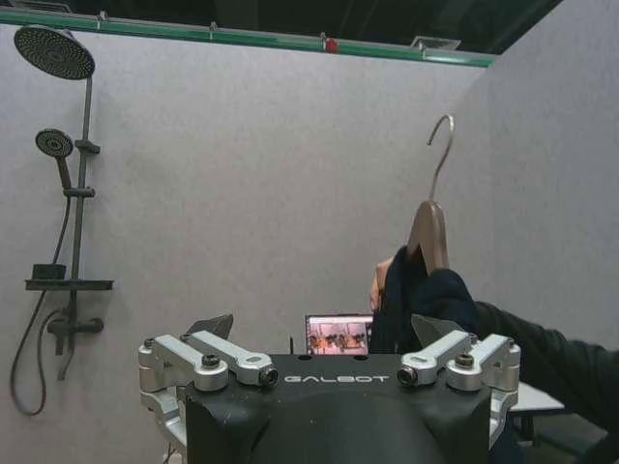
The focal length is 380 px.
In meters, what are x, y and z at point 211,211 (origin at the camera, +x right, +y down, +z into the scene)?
(-0.398, -0.097, 1.609)

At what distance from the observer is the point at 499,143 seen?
1.749 meters

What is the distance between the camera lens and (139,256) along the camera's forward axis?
155.0cm

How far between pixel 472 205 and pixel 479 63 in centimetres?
248.0

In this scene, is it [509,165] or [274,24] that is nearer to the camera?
[509,165]

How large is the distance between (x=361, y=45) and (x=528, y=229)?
2.630 metres

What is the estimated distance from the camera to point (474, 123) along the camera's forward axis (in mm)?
1819

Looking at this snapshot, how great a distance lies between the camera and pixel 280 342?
5.216 feet

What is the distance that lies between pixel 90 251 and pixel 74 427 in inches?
26.89

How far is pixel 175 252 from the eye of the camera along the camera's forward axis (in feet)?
5.154

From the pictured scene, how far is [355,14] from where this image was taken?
13.568ft

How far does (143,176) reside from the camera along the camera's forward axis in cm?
158.5

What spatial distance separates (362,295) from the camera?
1.658 metres

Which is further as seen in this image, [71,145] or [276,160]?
[276,160]

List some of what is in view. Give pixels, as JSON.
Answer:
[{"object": "thin curved metal hook", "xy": [451, 138]}, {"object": "wooden hanger", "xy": [427, 233]}, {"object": "jacket", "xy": [426, 300]}]

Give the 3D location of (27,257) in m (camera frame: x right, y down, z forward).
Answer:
(-1.103, 0.094, 1.491)

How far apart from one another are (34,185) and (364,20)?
3866mm

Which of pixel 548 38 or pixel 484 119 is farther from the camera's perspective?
pixel 484 119
